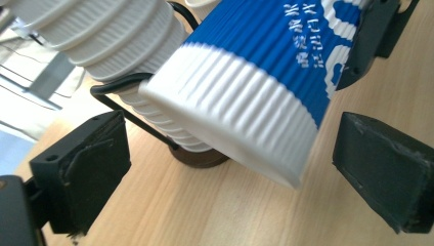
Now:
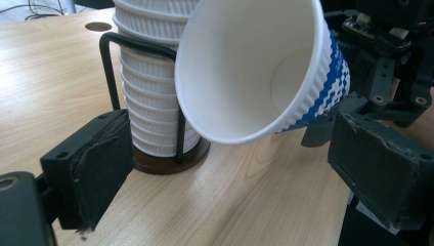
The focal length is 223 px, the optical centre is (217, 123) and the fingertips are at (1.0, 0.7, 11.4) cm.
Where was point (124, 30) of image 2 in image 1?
[103, 80]
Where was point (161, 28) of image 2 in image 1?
[124, 56]
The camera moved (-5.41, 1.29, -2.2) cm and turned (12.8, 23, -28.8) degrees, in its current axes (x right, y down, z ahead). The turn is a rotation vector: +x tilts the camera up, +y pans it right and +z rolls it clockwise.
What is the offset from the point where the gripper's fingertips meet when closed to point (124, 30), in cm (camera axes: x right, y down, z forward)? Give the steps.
Match in image 1: (103, 80)
Lens distortion: small
Without the rotation = (103, 80) rotated by (-12.8, -23, 28.8) degrees = (6, 35)
Parallax in x = 6 - 124 = -118 px
Pixels from centre = 6 - 217 = -211 px
Depth = (focal length * move right - pixels from centre * move ahead) / parallax = (223 * (-5.41) - (-211) * (-2.2)) / (-118) = (-1206.43 - 464.2) / (-118) = -1670.63 / (-118) = 14.2 cm
Right of the camera = (x - centre x) * depth / focal length = (124 - 217) * 14.2 / 223 = -5.9 cm
Down from the camera = (y - centre y) * depth / focal length = (30 - 123) * 14.2 / 223 = -5.9 cm
Offset = (right, down, depth) - fingertips = (-5.9, -5.9, 14.2) - (1.0, 0.7, 11.4) = (-6.9, -6.6, 2.8) cm
Is that point where the fingertips would close? no
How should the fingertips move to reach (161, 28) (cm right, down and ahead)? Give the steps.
Match in image 1: (124, 56)
Lens distortion: small
Without the rotation = (124, 56) rotated by (-12.8, -23, 28.8) degrees = (53, 30)
Parallax in x = 53 - 161 = -108 px
Pixels from centre = 53 - 217 = -164 px
Depth = (focal length * move right - pixels from centre * move ahead) / parallax = (223 * (-5.41) - (-164) * (-2.2)) / (-108) = (-1206.43 - 360.8) / (-108) = -1567.23 / (-108) = 14.5 cm
Right of the camera = (x - centre x) * depth / focal length = (161 - 217) * 14.5 / 223 = -3.6 cm
Down from the camera = (y - centre y) * depth / focal length = (28 - 123) * 14.5 / 223 = -6.2 cm
Offset = (right, down, depth) - fingertips = (-3.6, -6.2, 14.5) - (1.0, 0.7, 11.4) = (-4.6, -6.9, 3.1) cm
Is that point where the fingertips would close? no
